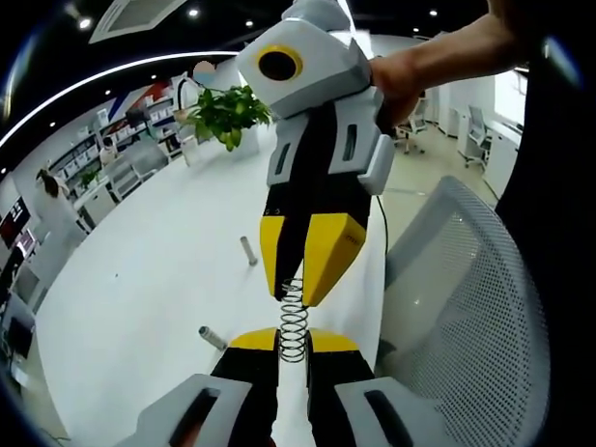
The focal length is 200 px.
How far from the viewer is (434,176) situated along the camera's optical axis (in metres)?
2.08

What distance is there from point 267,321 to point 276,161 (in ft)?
0.71

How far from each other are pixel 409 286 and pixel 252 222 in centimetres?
33.2

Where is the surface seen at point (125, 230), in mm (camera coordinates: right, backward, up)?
(-621, -541, -12)

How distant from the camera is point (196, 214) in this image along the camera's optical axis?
510 mm

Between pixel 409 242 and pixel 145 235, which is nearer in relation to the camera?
pixel 409 242

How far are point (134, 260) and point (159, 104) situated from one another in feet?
20.07

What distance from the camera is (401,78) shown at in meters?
0.12

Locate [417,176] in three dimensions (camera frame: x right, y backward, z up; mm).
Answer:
(1438, -2117, 590)

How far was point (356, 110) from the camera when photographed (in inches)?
4.13

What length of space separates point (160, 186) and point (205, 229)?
568 millimetres

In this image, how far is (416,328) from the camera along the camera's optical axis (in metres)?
0.21

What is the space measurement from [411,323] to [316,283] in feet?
0.73

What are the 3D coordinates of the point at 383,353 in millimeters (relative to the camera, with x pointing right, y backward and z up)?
(114, -213, -171)

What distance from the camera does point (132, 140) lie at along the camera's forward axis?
327.3 centimetres

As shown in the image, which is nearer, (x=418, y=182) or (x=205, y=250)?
(x=205, y=250)

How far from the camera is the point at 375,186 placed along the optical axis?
0.09 metres

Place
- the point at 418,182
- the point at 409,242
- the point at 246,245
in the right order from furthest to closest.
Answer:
1. the point at 418,182
2. the point at 246,245
3. the point at 409,242

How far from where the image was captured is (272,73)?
0.333 ft

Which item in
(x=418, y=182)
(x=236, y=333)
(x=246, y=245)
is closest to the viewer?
(x=236, y=333)

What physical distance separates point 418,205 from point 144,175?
2.68 m

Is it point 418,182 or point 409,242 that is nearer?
point 409,242

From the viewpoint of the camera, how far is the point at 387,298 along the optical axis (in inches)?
11.51
